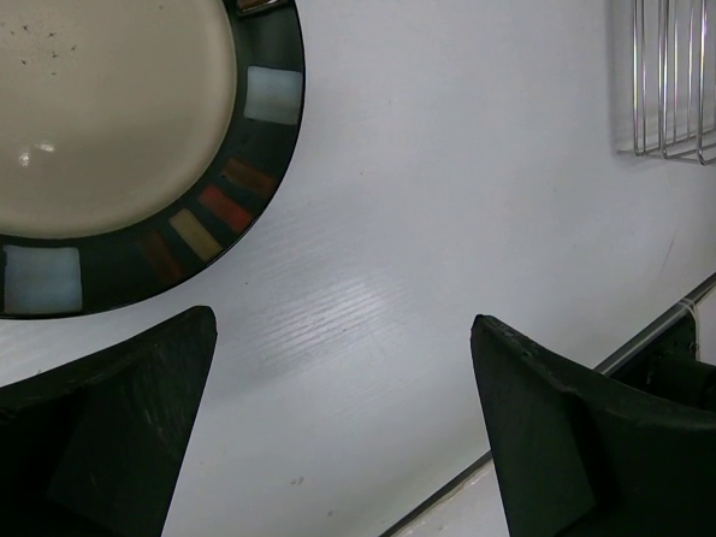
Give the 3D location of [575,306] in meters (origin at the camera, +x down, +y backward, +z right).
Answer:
(0.036, -0.444, 0.206)

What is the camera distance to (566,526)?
0.08 meters

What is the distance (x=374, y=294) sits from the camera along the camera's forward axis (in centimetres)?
31.3

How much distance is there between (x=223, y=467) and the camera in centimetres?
27.1

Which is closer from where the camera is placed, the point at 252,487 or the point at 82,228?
the point at 82,228

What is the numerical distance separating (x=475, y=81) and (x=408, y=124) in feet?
0.23

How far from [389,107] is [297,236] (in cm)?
10.2

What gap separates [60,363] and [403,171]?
22.1cm

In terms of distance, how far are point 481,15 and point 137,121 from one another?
24.7 cm

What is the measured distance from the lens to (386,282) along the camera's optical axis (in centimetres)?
31.7

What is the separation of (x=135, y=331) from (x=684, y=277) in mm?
598

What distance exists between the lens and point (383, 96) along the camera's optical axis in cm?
29.5

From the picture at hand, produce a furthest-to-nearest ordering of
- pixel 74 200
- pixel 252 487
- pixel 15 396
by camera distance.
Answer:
pixel 252 487
pixel 74 200
pixel 15 396

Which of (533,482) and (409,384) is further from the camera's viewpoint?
(409,384)

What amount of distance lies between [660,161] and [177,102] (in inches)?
19.15

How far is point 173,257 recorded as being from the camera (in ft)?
0.72

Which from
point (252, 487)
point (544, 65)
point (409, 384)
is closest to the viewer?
point (252, 487)

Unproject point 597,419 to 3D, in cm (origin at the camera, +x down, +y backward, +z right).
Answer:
(2.2, -6.9, 3.6)

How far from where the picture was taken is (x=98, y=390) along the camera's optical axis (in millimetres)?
86

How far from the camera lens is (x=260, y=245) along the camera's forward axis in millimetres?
265

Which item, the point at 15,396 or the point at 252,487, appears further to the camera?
the point at 252,487

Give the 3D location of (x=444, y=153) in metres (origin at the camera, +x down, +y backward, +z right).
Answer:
(-0.080, -0.328, 0.060)

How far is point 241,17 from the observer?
227 millimetres
